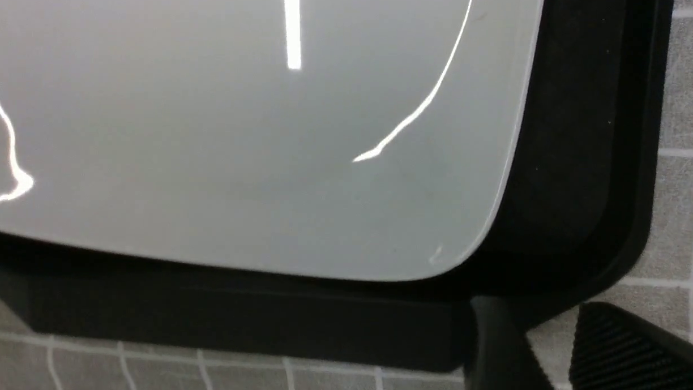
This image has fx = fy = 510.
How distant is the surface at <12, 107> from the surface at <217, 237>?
10.8 cm or so.

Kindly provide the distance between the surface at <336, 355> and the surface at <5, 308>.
I get 16.7 cm.

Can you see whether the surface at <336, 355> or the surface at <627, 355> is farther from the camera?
The more distant is the surface at <336, 355>.

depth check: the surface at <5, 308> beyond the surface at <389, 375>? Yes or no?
yes

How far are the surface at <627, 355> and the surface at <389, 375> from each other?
Around 13.3 cm.

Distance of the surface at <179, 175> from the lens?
Around 21.4 cm.

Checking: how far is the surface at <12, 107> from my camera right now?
Maybe 22.3 cm.

